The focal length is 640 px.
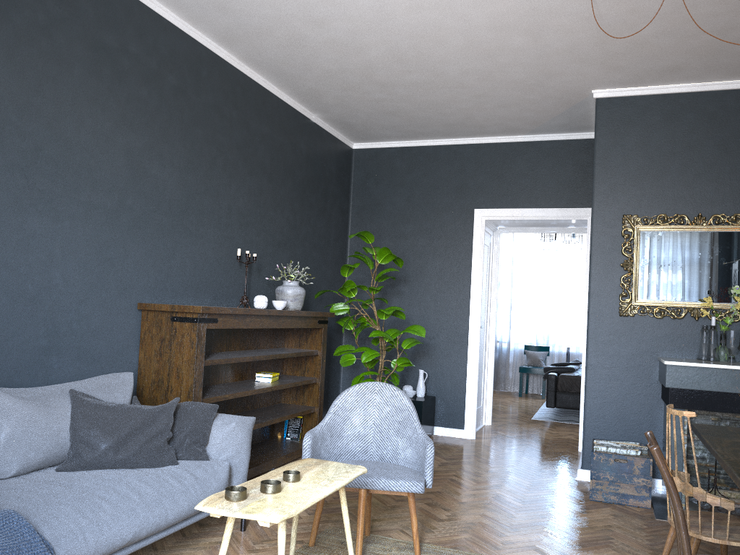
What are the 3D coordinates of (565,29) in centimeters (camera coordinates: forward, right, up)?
(397, 121, 160)

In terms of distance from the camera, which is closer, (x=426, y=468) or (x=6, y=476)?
(x=6, y=476)

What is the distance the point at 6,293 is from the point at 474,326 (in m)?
4.32

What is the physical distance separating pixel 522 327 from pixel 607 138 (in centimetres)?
604

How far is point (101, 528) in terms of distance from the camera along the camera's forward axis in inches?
92.4

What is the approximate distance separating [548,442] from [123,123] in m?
4.81

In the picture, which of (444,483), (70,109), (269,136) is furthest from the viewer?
(269,136)

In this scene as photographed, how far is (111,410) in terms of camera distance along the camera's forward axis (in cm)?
291

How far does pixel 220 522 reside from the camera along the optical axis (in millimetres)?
3484

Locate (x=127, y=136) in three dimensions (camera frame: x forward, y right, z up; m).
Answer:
(3.72, -1.41, 0.87)

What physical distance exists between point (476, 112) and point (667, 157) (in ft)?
5.40

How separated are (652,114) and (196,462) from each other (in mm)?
4073

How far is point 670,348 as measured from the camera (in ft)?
15.5

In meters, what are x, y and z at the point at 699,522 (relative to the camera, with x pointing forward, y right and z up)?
(2.53, 1.30, -0.93)

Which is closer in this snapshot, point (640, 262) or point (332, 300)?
point (640, 262)

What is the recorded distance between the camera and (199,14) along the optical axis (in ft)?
13.2

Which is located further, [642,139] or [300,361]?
[300,361]

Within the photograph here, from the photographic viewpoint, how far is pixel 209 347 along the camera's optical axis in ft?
14.7

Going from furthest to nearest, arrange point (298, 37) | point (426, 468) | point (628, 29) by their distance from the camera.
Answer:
point (298, 37)
point (628, 29)
point (426, 468)

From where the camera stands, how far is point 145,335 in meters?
3.84

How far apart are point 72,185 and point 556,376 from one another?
19.9 ft

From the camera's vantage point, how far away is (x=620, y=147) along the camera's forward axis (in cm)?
492

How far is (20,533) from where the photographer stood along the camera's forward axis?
207 cm
